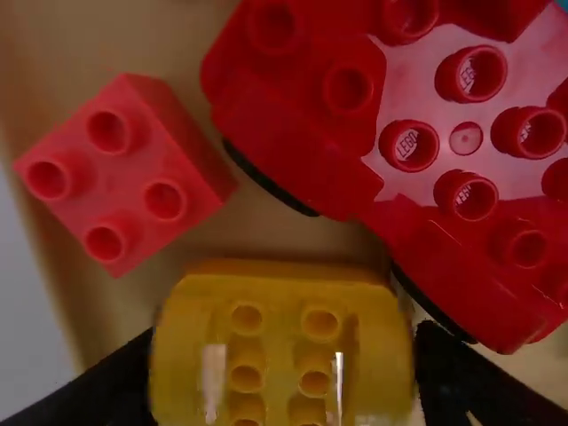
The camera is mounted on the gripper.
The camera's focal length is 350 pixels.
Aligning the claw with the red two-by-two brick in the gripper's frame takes 3.5 centimetres to the left and 4.9 centimetres up.
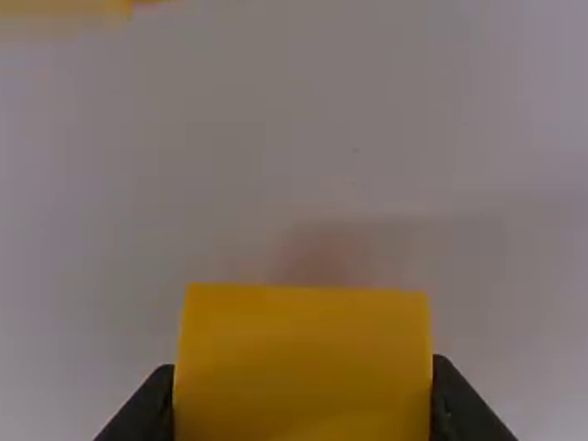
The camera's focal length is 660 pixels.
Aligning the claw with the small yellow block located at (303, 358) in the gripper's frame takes 0.0 centimetres to the right and 1.6 centimetres up.
